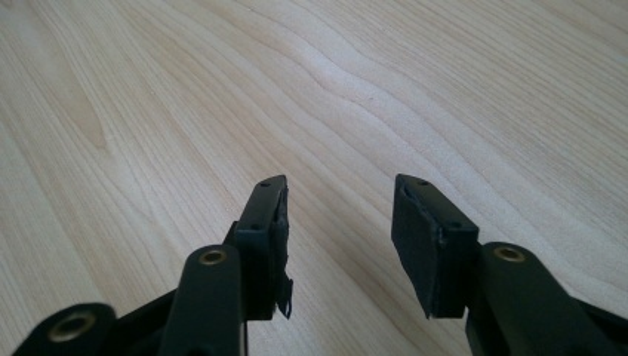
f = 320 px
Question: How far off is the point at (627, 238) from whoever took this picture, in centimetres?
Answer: 12.6 centimetres

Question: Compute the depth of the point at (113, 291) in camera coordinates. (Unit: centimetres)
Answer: 14.7 centimetres

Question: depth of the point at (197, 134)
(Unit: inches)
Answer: 6.5 inches

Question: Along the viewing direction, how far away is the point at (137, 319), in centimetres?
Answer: 6.1 centimetres

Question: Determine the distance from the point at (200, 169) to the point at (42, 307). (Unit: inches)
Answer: 3.8 inches

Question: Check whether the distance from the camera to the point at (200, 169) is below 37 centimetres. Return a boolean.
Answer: True

